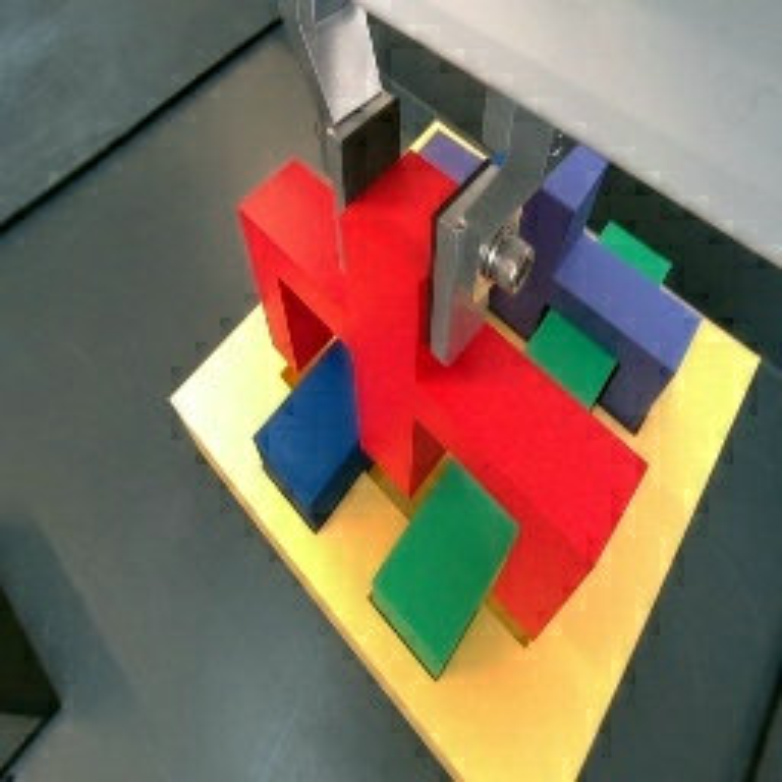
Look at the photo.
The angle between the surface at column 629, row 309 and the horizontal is 1°.
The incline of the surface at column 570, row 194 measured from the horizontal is 3°.
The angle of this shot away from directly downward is 30°.
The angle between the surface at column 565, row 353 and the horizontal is 1°.
